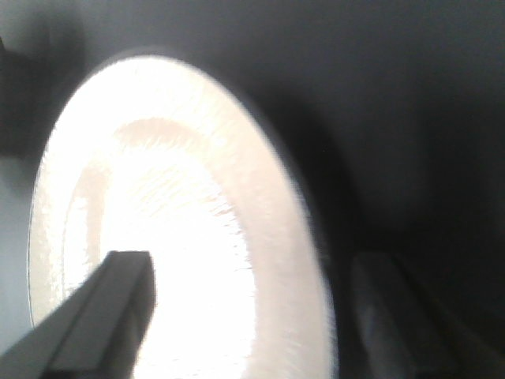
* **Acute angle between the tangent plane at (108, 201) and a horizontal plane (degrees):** 11
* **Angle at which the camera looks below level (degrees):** 50
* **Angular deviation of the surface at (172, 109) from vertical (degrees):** 46
